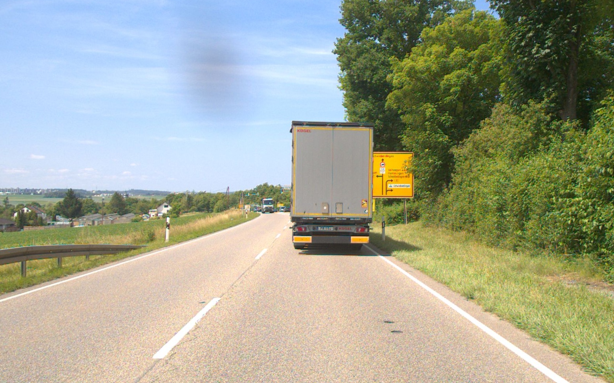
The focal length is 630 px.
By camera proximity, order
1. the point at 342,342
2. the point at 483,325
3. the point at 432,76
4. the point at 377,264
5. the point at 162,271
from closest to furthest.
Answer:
the point at 342,342
the point at 483,325
the point at 162,271
the point at 377,264
the point at 432,76

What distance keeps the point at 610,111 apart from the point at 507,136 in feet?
26.2

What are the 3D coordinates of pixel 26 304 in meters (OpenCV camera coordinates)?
(-4.68, 1.80, 10.72)

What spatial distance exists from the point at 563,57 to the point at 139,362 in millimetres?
18263

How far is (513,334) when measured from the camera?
7.72 meters

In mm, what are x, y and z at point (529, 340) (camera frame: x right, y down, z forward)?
(2612, 1677, 7342)

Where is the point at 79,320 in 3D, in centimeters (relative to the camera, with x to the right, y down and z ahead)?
(-315, 171, 888)

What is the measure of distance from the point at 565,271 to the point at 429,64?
70.8 ft

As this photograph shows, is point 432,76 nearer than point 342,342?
No

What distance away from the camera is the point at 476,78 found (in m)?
33.6

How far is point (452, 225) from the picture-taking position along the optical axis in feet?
102

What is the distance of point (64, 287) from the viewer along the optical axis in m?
13.1

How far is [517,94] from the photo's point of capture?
21.8 meters

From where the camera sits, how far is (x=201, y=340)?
716 cm

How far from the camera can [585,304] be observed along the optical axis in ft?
28.8

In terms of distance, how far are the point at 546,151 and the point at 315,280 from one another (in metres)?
10.6

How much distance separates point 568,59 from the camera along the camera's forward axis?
20.7 meters

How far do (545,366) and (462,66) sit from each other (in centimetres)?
3027

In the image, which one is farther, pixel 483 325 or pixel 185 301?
pixel 185 301

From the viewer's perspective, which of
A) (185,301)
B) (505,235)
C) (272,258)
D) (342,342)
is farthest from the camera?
(505,235)

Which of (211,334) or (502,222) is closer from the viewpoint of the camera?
(211,334)

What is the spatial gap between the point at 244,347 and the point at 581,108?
2064 centimetres

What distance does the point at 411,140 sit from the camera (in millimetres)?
39844
